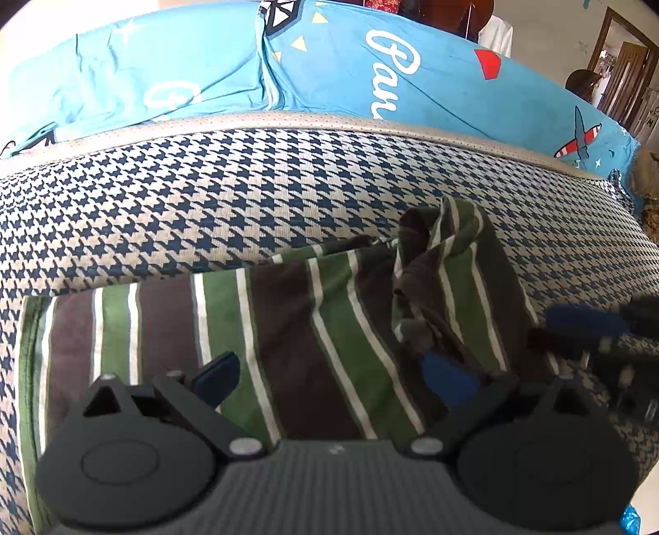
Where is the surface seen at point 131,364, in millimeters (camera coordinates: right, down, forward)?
(-116, 46, 142)

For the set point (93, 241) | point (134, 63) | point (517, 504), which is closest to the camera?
point (517, 504)

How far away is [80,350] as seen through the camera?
137 mm

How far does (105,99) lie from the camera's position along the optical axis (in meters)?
0.266

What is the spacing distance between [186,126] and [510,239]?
14.79 inches

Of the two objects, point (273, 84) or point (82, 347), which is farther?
point (273, 84)

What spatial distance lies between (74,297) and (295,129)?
11.25 inches

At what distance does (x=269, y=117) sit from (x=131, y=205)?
195 millimetres

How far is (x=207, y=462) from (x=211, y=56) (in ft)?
1.371

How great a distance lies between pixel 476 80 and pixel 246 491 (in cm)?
54.1

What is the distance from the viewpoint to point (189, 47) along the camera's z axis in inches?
10.52

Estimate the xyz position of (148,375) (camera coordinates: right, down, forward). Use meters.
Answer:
(-0.104, 0.051, 0.141)

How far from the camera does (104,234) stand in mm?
190

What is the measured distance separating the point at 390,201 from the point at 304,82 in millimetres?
223

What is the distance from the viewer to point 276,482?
49 millimetres

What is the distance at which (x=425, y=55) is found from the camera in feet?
1.112

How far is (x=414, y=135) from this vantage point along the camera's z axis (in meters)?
0.349

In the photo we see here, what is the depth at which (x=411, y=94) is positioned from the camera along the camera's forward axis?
14.68 inches

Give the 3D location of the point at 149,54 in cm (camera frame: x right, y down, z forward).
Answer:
(-23.9, -29.4, 25.4)

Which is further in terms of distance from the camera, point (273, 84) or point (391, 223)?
point (273, 84)

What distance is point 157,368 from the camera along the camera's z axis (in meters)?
0.145

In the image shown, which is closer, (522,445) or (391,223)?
(522,445)

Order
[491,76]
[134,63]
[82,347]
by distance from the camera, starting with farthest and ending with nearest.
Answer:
[491,76], [134,63], [82,347]
